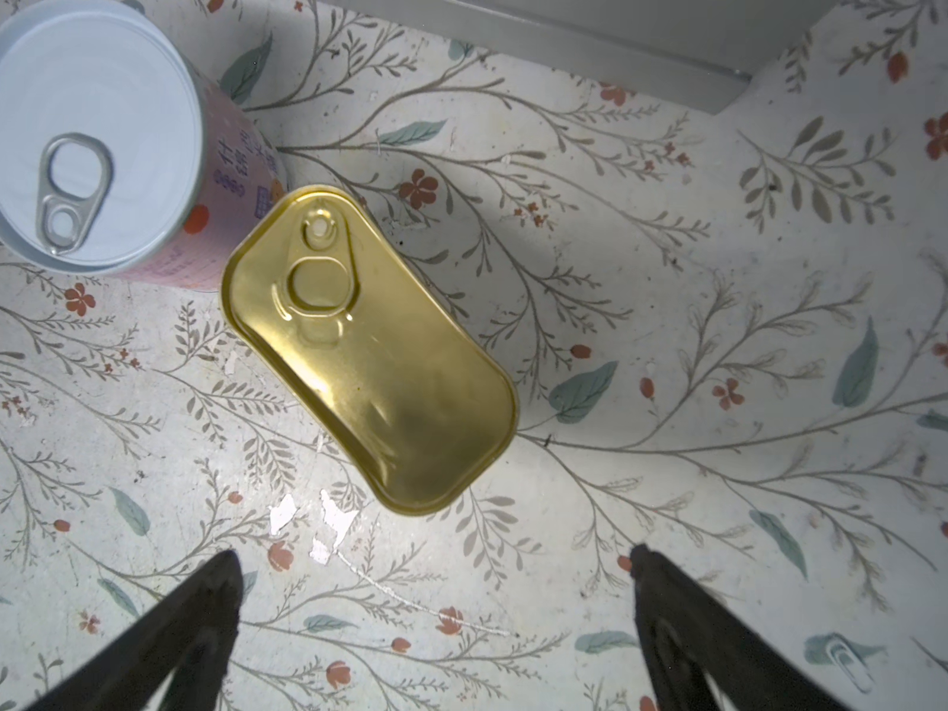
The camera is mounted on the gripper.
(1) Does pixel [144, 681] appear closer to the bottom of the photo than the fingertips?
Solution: yes
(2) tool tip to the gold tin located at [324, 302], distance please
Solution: 3.1 inches
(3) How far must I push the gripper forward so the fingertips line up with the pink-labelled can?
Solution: 2.6 inches
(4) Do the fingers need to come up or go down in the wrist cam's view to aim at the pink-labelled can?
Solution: up
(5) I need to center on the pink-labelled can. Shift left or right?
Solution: left
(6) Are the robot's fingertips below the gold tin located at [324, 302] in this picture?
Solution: yes
